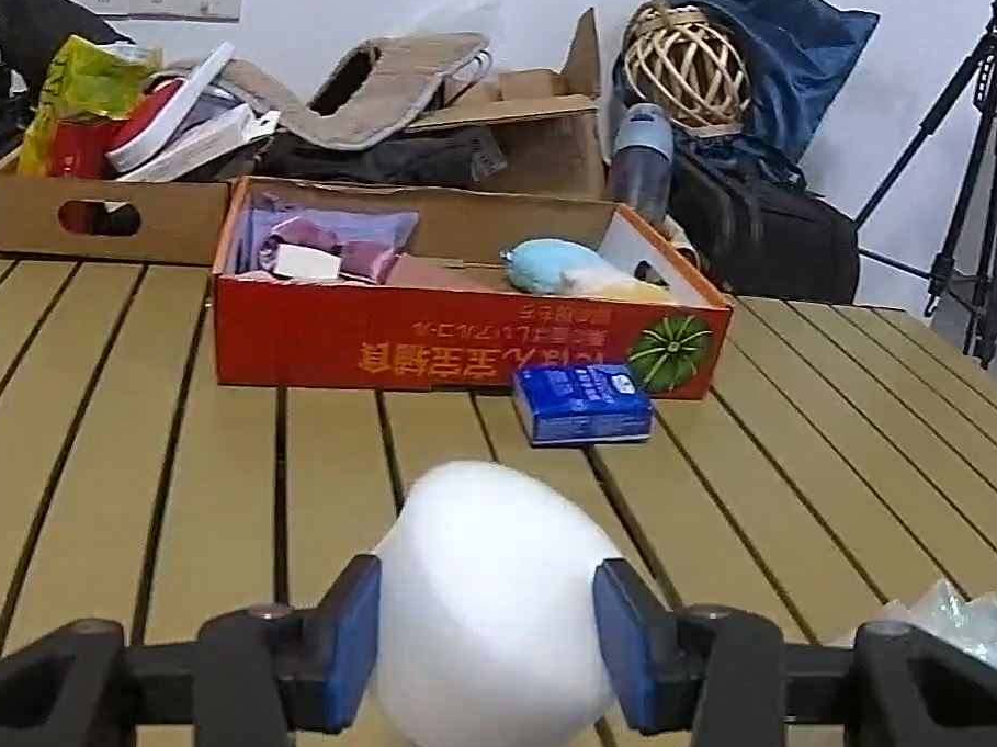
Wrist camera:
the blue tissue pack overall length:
8.1 centimetres
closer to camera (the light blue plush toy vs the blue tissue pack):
the blue tissue pack
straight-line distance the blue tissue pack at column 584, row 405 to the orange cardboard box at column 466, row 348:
7.9 centimetres
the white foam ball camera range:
13.9 centimetres
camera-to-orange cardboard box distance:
49.8 centimetres
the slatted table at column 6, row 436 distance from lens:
39.6 centimetres
